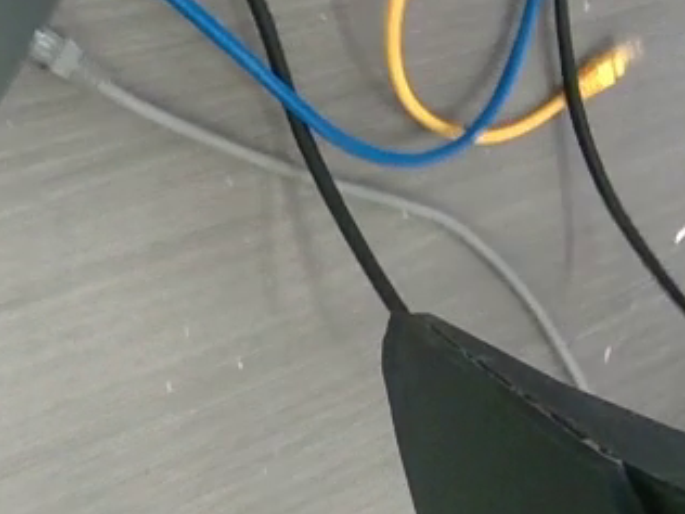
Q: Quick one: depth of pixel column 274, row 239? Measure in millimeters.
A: Approximately 396 millimeters
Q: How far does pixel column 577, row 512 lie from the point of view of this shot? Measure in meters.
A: Approximately 0.095 meters
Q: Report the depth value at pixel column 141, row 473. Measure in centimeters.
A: Approximately 37.9 centimeters
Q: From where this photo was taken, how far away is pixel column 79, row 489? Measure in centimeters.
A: Approximately 36.0 centimeters
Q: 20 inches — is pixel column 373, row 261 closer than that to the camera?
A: Yes
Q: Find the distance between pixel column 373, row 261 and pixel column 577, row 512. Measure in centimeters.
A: Approximately 31.6 centimeters
